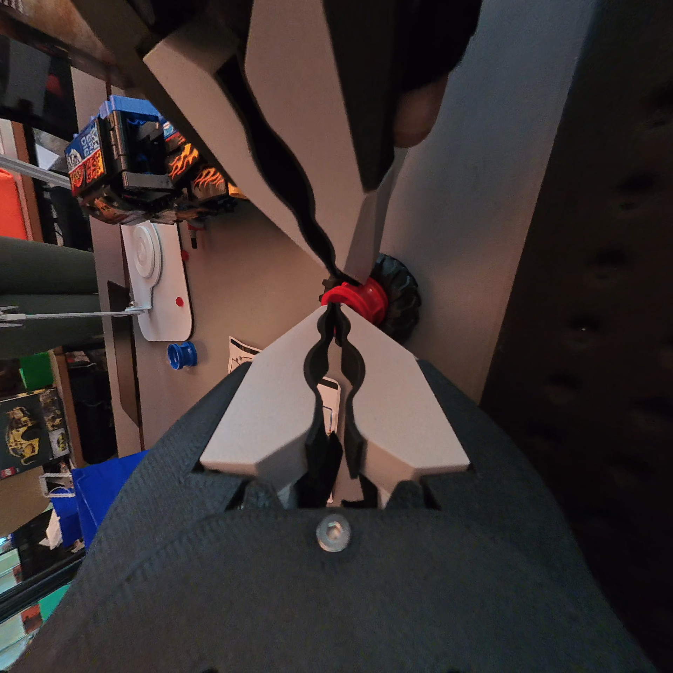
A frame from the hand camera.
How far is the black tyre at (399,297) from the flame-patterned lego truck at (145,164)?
186 mm
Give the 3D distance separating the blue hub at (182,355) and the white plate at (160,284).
105 mm
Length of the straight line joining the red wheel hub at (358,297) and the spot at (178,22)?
101 mm
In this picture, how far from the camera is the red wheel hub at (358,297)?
136 mm
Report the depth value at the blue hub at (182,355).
312 mm
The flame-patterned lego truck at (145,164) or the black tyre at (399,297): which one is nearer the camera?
the black tyre
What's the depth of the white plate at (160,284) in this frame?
350 mm
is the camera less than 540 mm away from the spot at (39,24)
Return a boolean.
true
